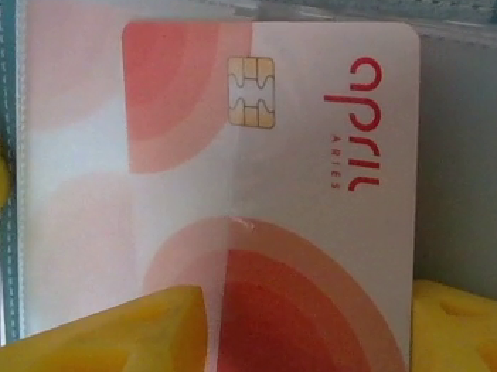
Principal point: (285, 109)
1. Give me the position of the credit card, taking the gripper's closed fingertip point as the reference, in cm along the camera axes (x right, y up, z backward).
(-0.2, 2.2, 0.7)
